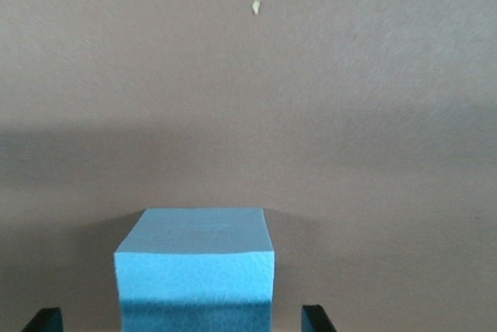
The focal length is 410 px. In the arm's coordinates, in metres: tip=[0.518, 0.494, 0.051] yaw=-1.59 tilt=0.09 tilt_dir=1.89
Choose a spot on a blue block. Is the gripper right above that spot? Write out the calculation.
Blue block: pixel (195, 270)
Spot straight below the gripper: (183, 314)
Gap right in the picture ~ 0.007 m
Gap up in the picture ~ 0.027 m
Picture right, in the arm's axes = (cos(yaw), sin(yaw)) = (cos(-1.59), sin(-1.59)) = (-0.019, -1.000)
Picture up, in the arm's axes = (-sin(yaw), cos(yaw)) = (1.000, -0.019)
Move = gap right * picture right + gap up * picture up = 0.007 * (-0.019, -1.000) + 0.027 * (1.000, -0.019) = (0.027, -0.008) m
Goal = tip + move = (0.518, 0.494) + (0.027, -0.008) = (0.545, 0.486) m
Distance to move = sqrt(0.027**2 + (-0.008)**2) = 0.028 m
Lined up (within 0.02 m)? 0.028 >= 0.02, so no
